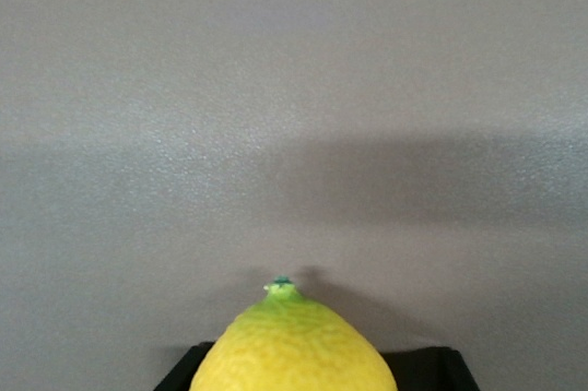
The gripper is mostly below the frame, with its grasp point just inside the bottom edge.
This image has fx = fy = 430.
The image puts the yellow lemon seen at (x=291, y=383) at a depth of 4.0 in.
